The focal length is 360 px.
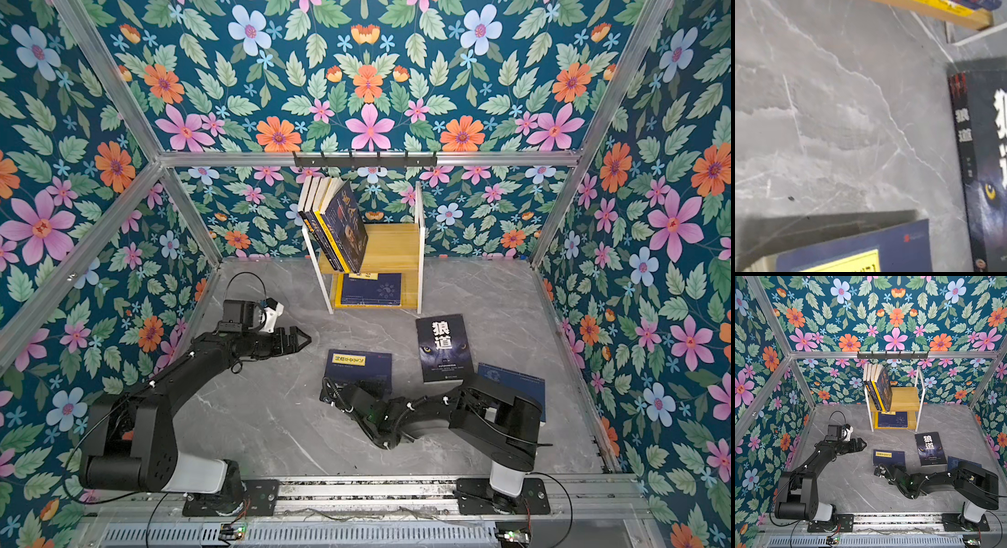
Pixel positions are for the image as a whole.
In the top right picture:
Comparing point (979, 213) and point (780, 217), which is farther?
point (979, 213)

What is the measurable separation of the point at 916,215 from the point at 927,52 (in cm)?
14.4

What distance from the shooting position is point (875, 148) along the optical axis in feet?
1.017

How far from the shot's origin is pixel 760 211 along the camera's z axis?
211 mm

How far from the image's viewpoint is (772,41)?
240 millimetres

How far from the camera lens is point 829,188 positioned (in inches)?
10.33

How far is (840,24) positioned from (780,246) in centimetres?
16.5

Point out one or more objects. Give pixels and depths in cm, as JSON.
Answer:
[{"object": "black wolf-eye book", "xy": [1005, 182], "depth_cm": 44.9}]

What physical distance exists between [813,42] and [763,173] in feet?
0.329

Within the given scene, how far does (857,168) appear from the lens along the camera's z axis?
0.950 feet

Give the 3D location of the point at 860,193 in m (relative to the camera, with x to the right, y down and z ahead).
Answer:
(-0.008, 0.041, 0.288)

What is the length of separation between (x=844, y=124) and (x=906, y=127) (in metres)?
0.079

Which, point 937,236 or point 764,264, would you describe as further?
point 937,236

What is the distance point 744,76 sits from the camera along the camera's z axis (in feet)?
0.713

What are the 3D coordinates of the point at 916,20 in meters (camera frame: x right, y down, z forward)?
(0.034, -0.096, 0.388)

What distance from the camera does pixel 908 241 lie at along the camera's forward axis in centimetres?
30.5

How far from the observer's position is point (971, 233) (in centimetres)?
40.8

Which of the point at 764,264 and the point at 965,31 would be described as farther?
the point at 965,31
